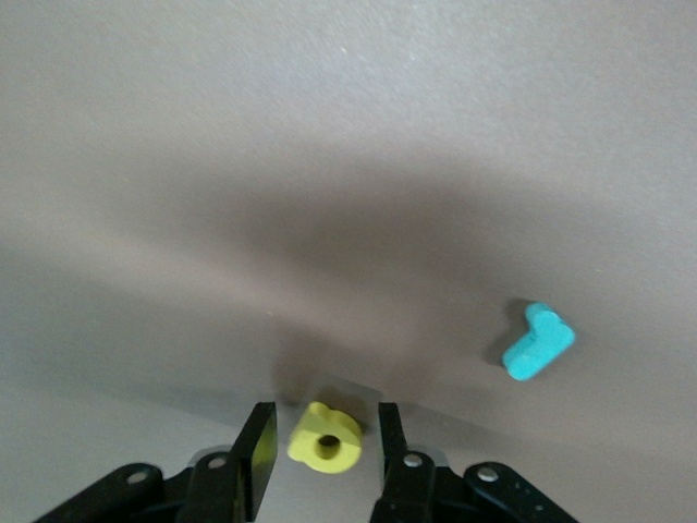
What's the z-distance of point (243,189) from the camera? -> Approx. 13.5 cm
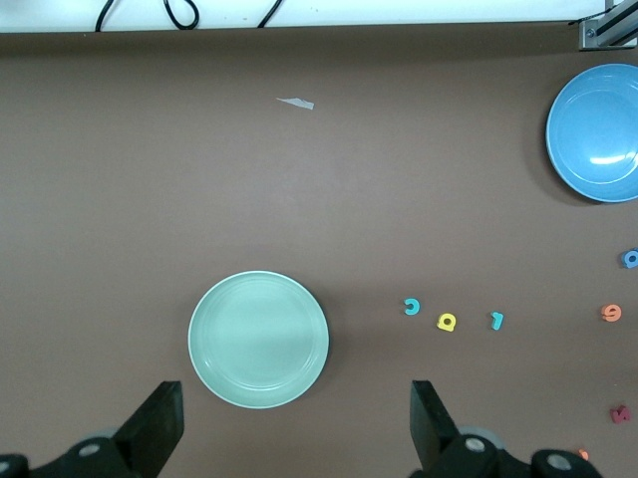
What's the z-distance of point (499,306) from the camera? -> Approx. 57.5 cm
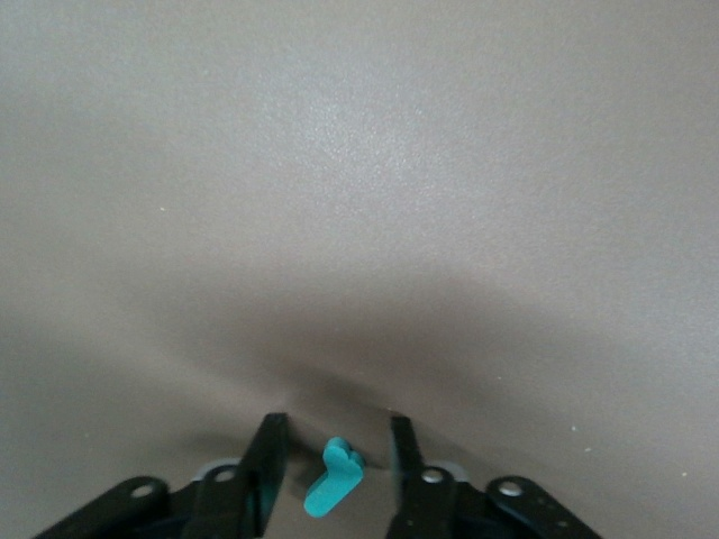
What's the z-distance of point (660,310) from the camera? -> Approx. 14.5 cm
